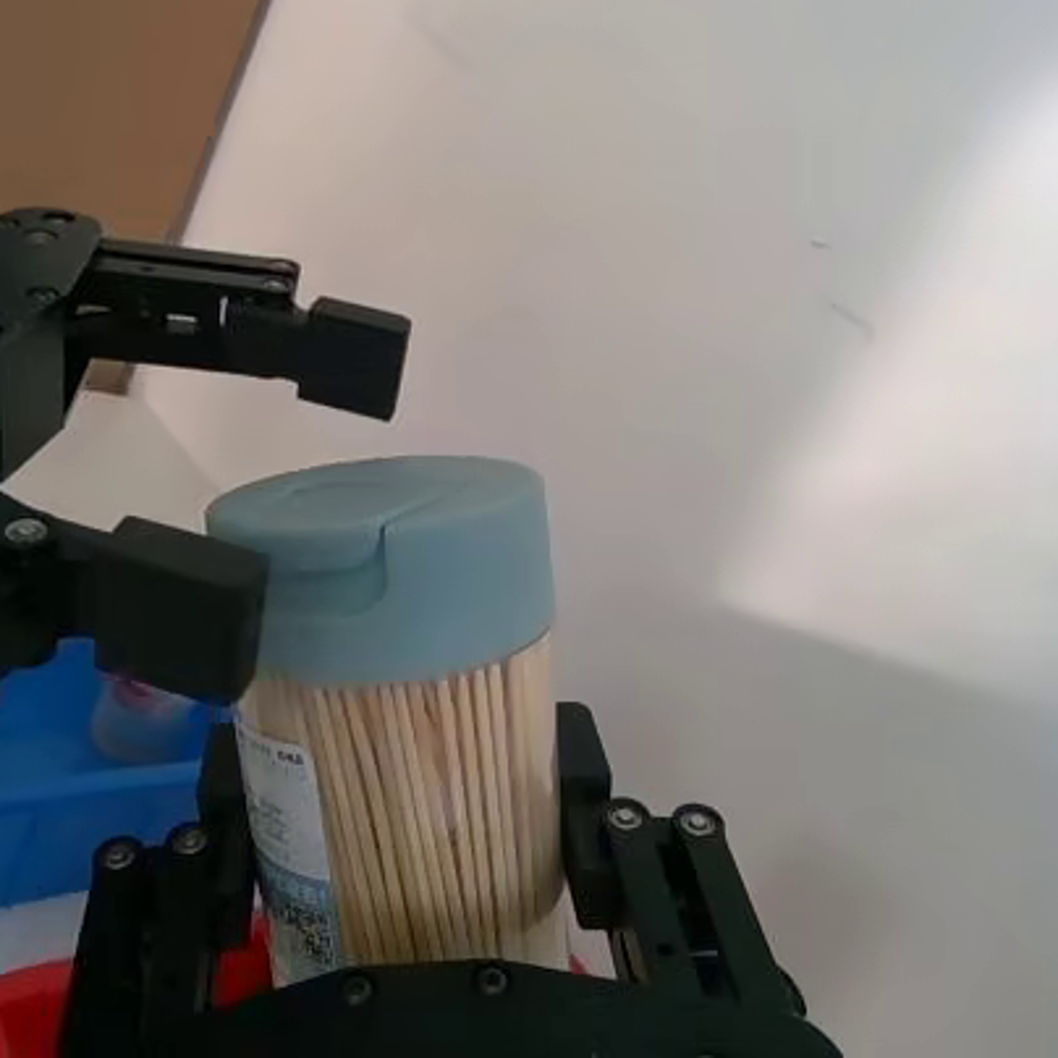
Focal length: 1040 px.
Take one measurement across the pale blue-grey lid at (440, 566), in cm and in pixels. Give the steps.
Physical span ≈ 3.8 cm
Opposite edges: (267, 579), (549, 558)
Span in the image = √((549 - 267)² + (579 - 558)²) = 283 px
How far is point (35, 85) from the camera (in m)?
0.815
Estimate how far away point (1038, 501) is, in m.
0.402
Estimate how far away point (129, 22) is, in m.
0.835
